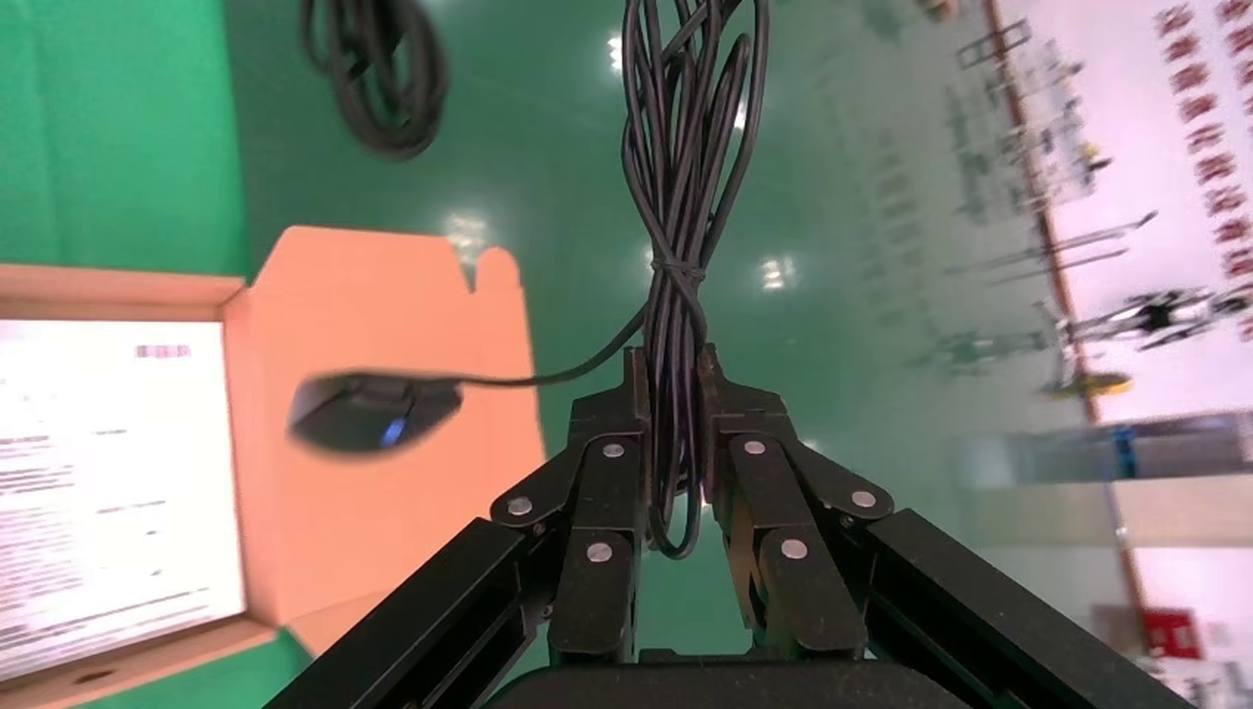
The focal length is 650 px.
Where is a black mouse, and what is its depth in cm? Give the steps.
Pixel: (362, 412)
Opposite edges: (290, 412), (454, 412)
Size in the image = 454 - 290 = 164 px
Physical size ≈ 12.0 cm
Depth = focal length × physical size / size in the image = 650 × 12.0 / 164 = 47.6 cm
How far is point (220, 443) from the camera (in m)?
0.449
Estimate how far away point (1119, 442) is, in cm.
357.8
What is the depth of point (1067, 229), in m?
3.670
